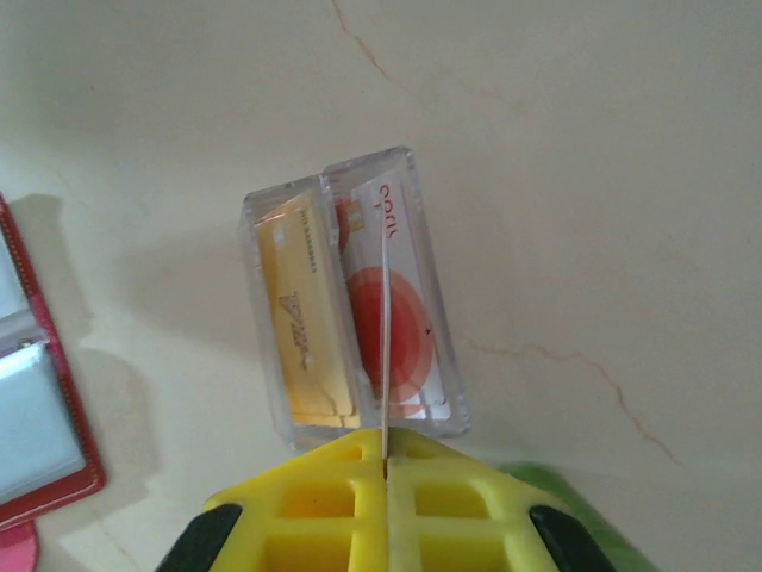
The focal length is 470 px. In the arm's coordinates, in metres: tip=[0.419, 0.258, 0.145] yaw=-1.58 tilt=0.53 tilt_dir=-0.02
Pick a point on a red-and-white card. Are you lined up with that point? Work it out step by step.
Red-and-white card: pixel (417, 340)
Going straight down, the gripper lands at: (383, 390)
Offset right in the picture ≈ 0.012 m
Offset up in the picture ≈ 0.019 m
Picture right, in the arm's axes = (cos(yaw), sin(yaw)) = (cos(-1.58), sin(-1.58)) = (-0.009, -1.000)
Picture up, in the arm's axes = (-sin(yaw), cos(yaw)) = (1.000, -0.009)
Move = offset right × picture right + offset up × picture up = 0.012 × (-0.009, -1.000) + 0.019 × (1.000, -0.009) = (0.019, -0.012) m
Goal = tip + move = (0.419, 0.258) + (0.019, -0.012) = (0.438, 0.246) m
Length of the move = √(0.019² + (-0.012)²) = 0.022 m
Lined up (within 0.02 m)? 0.022 ≥ 0.02, so no
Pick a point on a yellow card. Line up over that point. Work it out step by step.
Yellow card: pixel (298, 316)
Going straight down, the gripper lands at: (383, 390)
Offset right in the picture ≈ -0.034 m
Offset up in the picture ≈ 0.028 m
Picture right, in the arm's axes = (cos(yaw), sin(yaw)) = (cos(-1.58), sin(-1.58)) = (-0.009, -1.000)
Picture up, in the arm's axes = (-sin(yaw), cos(yaw)) = (1.000, -0.009)
Move = offset right × picture right + offset up × picture up = -0.034 × (-0.009, -1.000) + 0.028 × (1.000, -0.009) = (0.028, 0.034) m
Goal = tip + move = (0.419, 0.258) + (0.028, 0.034) = (0.447, 0.292) m
Length of the move = √(0.028² + 0.034²) = 0.044 m
Lined up before the move (within 0.02 m)? 0.044 ≥ 0.02, so no
